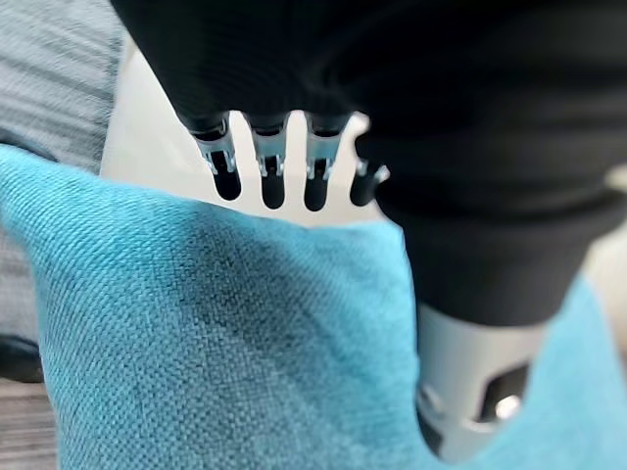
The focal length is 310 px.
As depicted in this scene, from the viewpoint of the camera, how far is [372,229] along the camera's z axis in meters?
0.178

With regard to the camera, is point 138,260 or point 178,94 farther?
point 138,260

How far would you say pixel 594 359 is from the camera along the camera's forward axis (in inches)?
8.89

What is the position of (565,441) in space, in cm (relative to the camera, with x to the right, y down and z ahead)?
(14.5, 11.2, 18.0)

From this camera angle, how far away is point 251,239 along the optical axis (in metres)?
0.144

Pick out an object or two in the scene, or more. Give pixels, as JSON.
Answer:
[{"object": "cushion", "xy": [197, 333]}]

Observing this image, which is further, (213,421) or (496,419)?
(213,421)

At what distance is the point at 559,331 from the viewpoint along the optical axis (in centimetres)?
22.5

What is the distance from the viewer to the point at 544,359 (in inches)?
7.91

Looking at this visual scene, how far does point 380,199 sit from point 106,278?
0.107 metres

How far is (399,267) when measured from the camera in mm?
169

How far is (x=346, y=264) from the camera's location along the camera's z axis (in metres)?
0.160

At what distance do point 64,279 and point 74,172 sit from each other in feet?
0.162

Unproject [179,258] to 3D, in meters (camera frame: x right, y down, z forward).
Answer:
(-0.059, 0.002, 0.129)

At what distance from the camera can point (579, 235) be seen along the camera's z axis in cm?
4.8

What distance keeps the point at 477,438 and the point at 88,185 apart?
162 mm

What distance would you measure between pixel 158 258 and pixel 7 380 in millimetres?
580

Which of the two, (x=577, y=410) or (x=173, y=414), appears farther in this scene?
(x=577, y=410)
